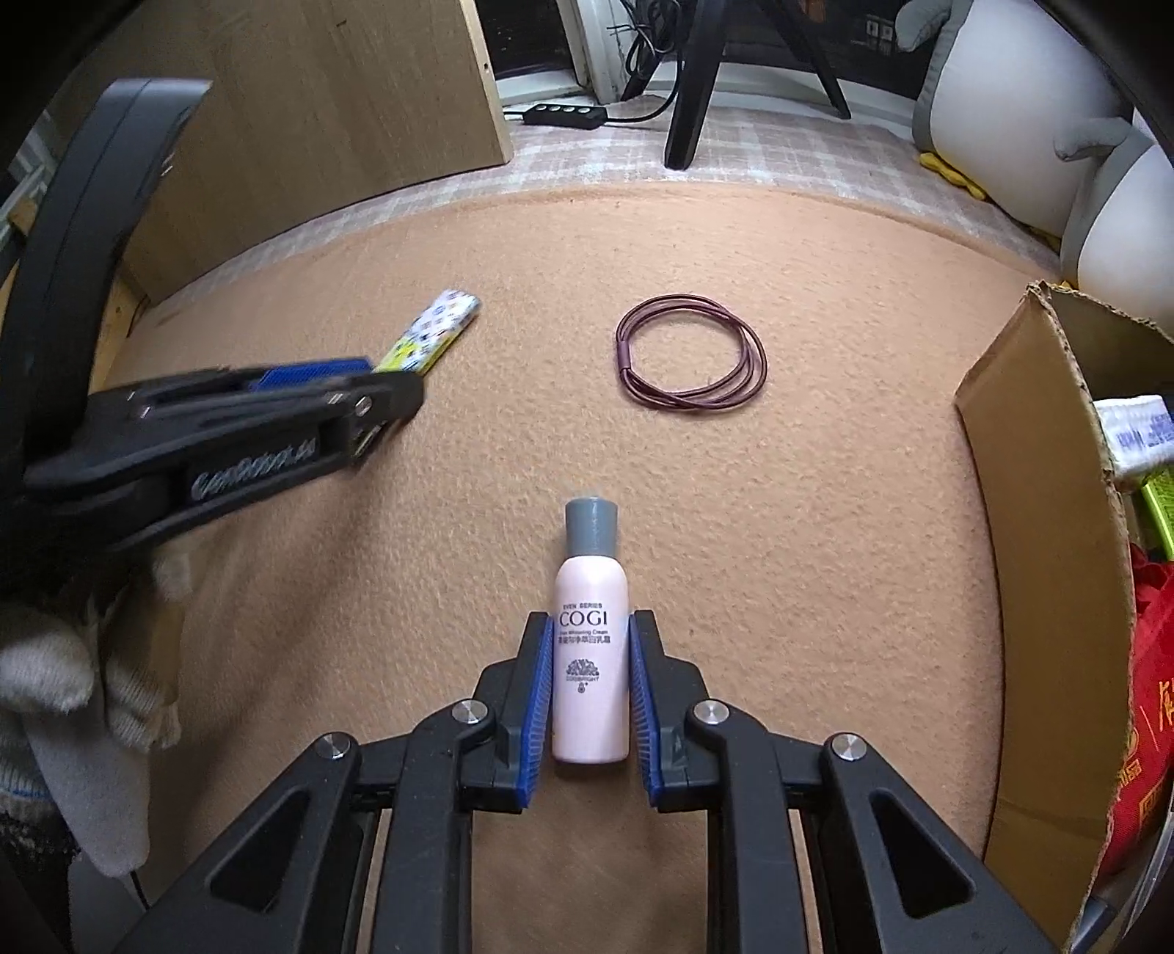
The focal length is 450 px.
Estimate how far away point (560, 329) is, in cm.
16.8
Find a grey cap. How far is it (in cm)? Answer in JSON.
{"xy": [593, 518], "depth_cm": 12.2}
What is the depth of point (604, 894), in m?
0.102
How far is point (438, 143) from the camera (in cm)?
21.8
